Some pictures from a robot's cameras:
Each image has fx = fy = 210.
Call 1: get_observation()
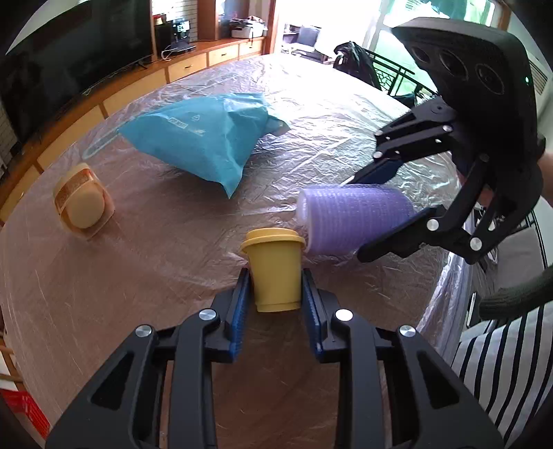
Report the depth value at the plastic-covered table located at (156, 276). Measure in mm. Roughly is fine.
117
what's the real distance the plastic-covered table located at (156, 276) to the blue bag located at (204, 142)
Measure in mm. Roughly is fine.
91
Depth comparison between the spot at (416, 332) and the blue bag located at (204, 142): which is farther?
blue bag located at (204, 142)
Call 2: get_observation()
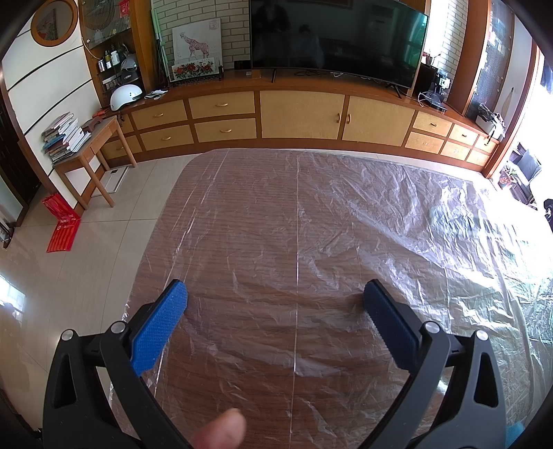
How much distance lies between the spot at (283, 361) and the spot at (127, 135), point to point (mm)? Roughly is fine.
1771
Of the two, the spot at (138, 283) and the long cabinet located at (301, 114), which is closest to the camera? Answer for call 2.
spot at (138, 283)
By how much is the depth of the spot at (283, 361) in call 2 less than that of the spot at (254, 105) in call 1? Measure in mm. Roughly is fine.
62
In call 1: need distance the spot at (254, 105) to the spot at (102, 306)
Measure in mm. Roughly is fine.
189
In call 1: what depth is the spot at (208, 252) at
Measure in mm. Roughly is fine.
131
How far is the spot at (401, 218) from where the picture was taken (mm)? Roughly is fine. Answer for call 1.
114
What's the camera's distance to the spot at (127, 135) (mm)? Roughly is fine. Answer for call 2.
1224
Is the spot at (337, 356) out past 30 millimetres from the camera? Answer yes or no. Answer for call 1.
yes
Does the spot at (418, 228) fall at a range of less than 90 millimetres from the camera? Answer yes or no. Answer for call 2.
no
